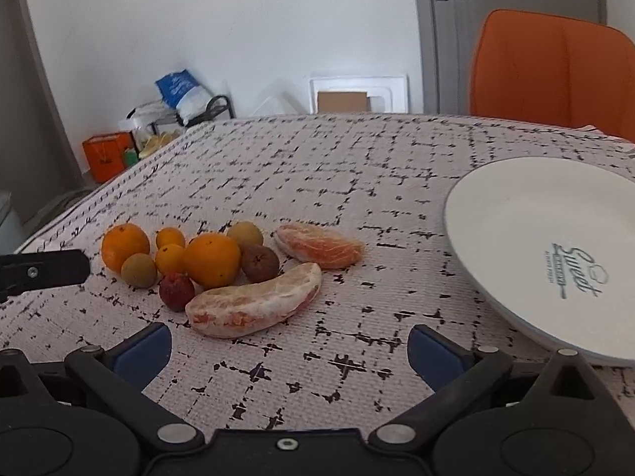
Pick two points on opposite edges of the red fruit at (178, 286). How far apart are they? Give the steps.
Physical size ≈ 2.3 cm
Endpoints: (165, 304), (187, 276)
Size in pixels = sqrt((187 - 165)^2 + (304 - 276)^2) = 36 px
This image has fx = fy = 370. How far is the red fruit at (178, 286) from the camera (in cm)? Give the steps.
Depth = focal length * physical size / size in pixels = 370 * 2.3 / 36 = 23.6 cm
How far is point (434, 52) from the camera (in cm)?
136.5
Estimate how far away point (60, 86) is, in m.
2.156
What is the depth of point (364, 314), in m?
0.208
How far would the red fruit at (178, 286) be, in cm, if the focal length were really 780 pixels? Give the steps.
Depth = focal length * physical size / size in pixels = 780 * 2.3 / 36 = 49.8 cm
